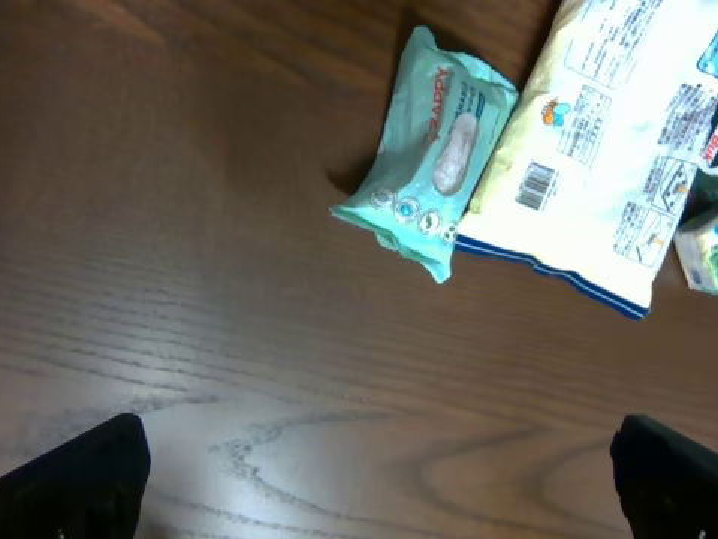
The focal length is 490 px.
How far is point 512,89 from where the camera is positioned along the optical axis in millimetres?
280

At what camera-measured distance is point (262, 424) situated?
28.6cm

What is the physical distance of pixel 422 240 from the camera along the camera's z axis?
25.4 cm

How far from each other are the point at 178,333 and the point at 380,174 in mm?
139

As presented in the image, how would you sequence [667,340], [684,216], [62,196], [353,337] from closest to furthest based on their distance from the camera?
[62,196] < [353,337] < [684,216] < [667,340]

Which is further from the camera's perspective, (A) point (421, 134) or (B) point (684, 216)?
(B) point (684, 216)

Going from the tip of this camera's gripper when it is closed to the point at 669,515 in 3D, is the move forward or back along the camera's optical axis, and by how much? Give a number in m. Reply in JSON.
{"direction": "back", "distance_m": 0.022}

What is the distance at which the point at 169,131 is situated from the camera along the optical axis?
255 millimetres

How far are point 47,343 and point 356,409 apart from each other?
0.566ft

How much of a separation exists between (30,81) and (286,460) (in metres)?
0.24

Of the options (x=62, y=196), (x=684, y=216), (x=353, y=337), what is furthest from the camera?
(x=684, y=216)

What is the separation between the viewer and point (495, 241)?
0.28 meters

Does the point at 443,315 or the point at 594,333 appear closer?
the point at 443,315

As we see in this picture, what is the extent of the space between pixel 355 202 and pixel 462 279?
9.8cm

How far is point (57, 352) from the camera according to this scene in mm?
256

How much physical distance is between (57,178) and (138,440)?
19.9 cm

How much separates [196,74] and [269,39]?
0.140 feet

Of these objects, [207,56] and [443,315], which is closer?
[207,56]

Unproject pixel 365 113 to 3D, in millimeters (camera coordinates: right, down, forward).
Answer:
(4, -89, 277)

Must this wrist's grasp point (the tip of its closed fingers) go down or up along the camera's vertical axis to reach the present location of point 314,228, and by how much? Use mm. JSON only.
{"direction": "up", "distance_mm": 57}

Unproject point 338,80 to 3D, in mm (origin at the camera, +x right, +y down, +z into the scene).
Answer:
(-11, -105, 271)

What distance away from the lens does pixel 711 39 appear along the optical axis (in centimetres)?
24.1

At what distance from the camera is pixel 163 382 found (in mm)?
270

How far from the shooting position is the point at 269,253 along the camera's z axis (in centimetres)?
27.5

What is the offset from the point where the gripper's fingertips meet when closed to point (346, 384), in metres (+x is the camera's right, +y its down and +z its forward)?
(-0.010, 0.035, 0.200)

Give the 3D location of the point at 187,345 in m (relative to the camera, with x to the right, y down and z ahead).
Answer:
(-0.094, 0.042, 0.271)

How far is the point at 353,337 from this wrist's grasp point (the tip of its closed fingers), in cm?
19.8
